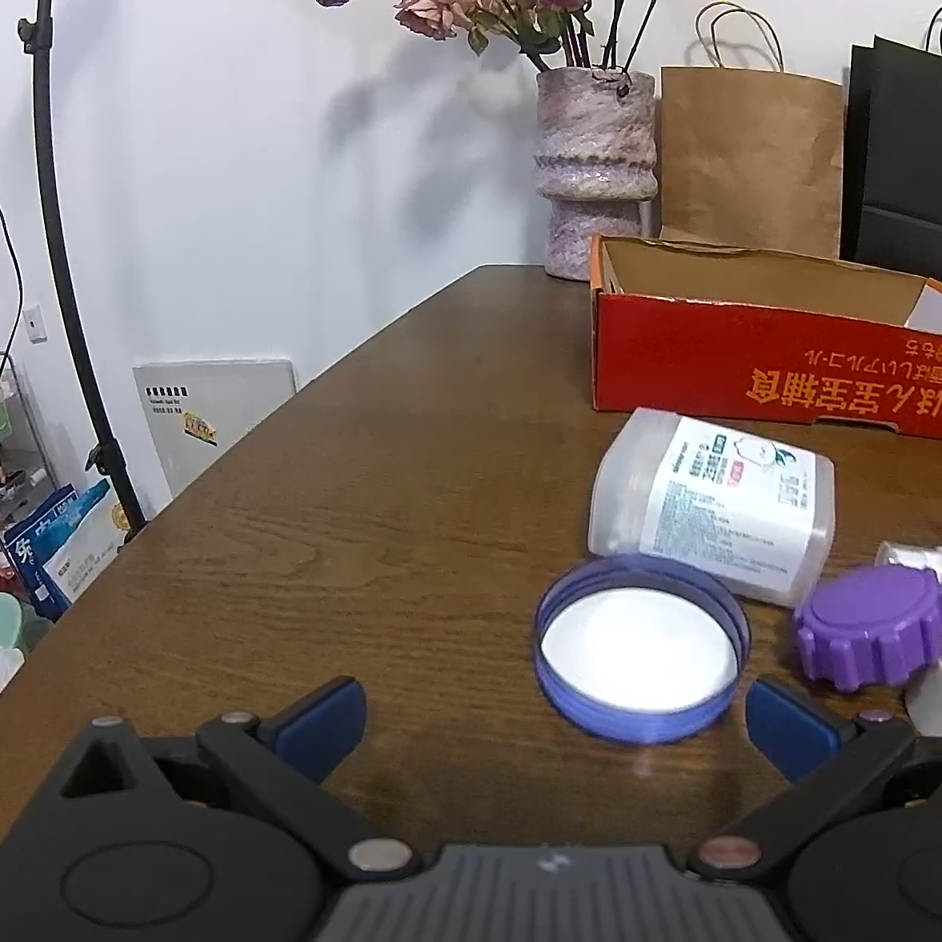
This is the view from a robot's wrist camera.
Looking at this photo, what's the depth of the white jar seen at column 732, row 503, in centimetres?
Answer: That's 18.9 centimetres.
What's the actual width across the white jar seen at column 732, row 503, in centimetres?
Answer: I'd put it at 8.2 centimetres.
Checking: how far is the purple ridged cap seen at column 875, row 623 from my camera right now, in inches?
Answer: Around 6.2 inches.
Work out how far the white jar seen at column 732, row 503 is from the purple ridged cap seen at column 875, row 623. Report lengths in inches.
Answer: Estimated: 2.4 inches.
